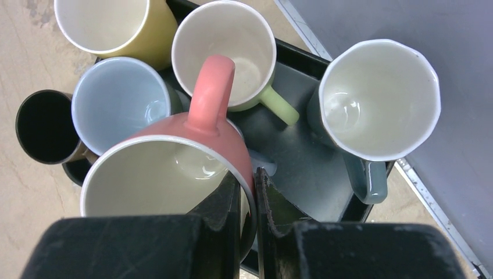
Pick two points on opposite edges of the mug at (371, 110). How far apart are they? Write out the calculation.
Physical size: about 8.3 cm
Opposite edges: (343, 151), (415, 50)
Apparent size = sqrt((415 - 343)^2 + (151 - 50)^2) = 124 px
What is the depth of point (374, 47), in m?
0.174
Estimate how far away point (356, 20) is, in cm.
24.1
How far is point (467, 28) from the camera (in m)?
0.155
